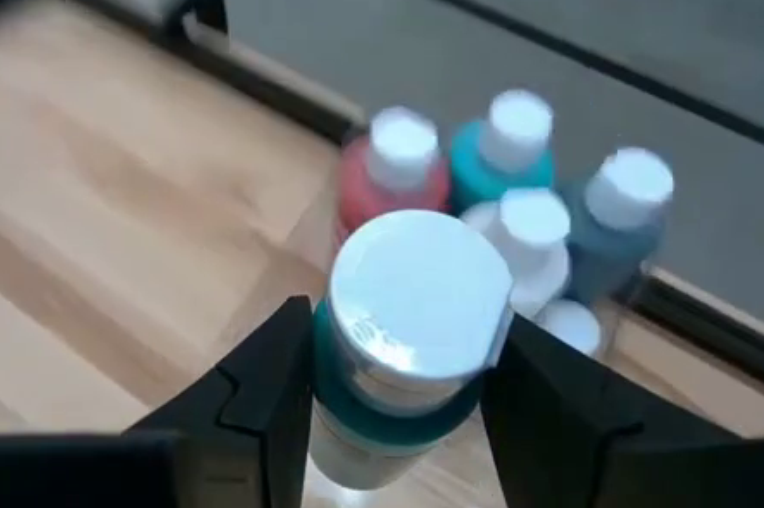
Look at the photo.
<question>Suppose the white cap at pixel (x=630, y=188) and the small blue-green bottle at pixel (x=500, y=155) trade spots. Would the white cap at pixel (x=630, y=188) then be the one farther right in the image?</question>
<answer>no</answer>
<question>Scanning the picture right to left like Arabic text, which would you reach first, the white cap at pixel (x=630, y=188) or the small blue-green bottle at pixel (x=500, y=155)?</question>
<answer>the white cap</answer>
